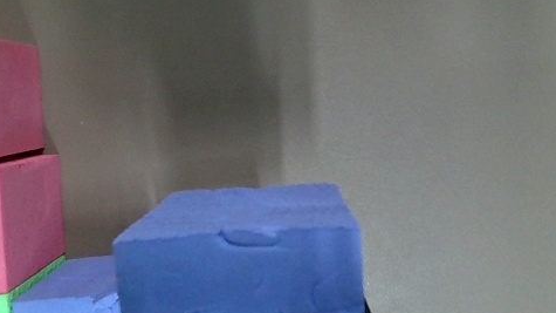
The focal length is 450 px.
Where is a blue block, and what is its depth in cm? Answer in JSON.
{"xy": [242, 287], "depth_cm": 10.5}
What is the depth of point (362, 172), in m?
0.27
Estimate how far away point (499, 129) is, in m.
0.28
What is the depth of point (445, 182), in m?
0.28
